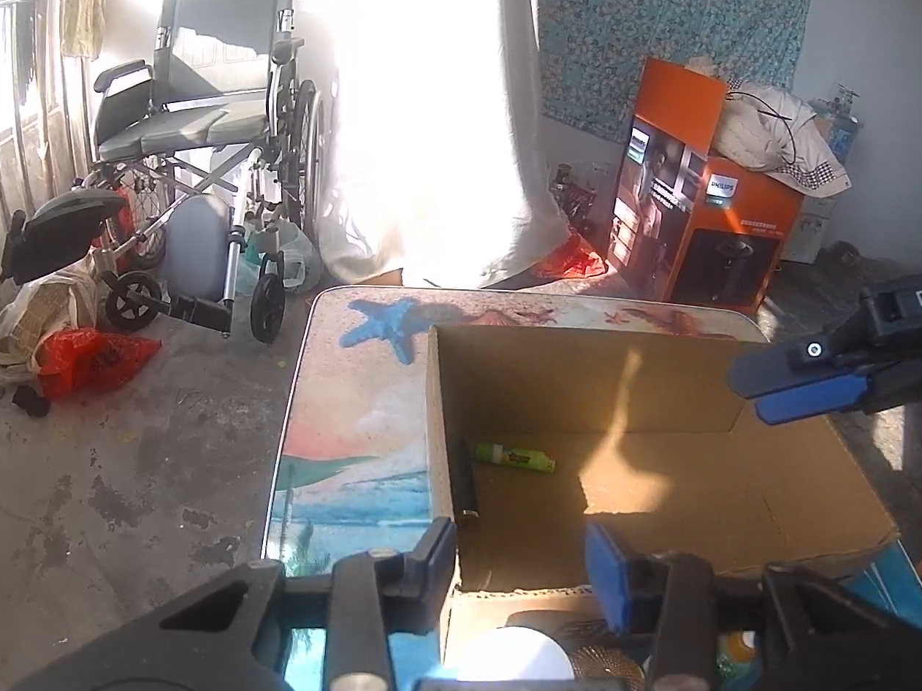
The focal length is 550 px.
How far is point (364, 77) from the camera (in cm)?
109.3
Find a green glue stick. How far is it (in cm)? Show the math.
Pixel: (489, 453)
Edges: (473, 450), (554, 463)
Size in the image = √((554 − 473)² + (463 − 450)²) = 82 px
True size ≈ 6.8 cm
Distance = focal length × true size / size in the image = 550 × 6.8 / 82 = 45.6 cm
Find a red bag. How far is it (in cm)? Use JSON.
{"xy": [83, 357], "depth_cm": 94.4}
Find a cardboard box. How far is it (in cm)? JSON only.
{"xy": [660, 453], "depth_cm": 50.5}
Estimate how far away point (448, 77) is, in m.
1.036
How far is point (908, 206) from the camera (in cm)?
242.2
